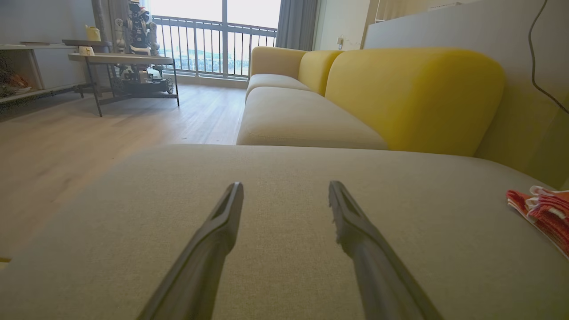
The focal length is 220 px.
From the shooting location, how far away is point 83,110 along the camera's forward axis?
190.0 cm

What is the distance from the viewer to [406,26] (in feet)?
4.24

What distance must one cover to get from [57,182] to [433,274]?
1435mm

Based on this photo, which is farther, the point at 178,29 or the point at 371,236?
the point at 178,29

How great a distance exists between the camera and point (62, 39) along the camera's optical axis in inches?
88.87

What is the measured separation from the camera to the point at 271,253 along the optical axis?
0.26 m

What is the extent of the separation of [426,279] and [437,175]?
30.0 centimetres

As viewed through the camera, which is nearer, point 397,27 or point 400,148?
point 400,148

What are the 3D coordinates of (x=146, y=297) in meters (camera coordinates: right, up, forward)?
(-0.132, -0.122, 0.201)

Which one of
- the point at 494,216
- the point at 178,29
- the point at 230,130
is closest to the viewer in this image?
the point at 494,216

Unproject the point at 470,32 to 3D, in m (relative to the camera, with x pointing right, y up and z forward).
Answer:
(0.779, 0.575, 0.864)

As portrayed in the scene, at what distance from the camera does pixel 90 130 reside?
1517 mm

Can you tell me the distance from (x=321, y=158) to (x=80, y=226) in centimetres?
42.1

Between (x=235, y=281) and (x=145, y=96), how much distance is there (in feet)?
9.30

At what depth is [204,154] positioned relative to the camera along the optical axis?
468 millimetres

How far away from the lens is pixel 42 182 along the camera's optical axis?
951mm

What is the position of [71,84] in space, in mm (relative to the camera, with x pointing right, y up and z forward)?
(-2146, 856, 2075)

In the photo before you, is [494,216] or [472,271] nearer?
[472,271]

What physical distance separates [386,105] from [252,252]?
2.964 ft

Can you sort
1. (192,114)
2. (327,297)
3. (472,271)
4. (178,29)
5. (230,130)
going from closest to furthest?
(327,297), (472,271), (230,130), (192,114), (178,29)

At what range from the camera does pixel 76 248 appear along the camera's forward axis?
239 millimetres

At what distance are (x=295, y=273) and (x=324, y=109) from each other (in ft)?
3.25

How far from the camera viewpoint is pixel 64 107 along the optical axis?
189.7 cm
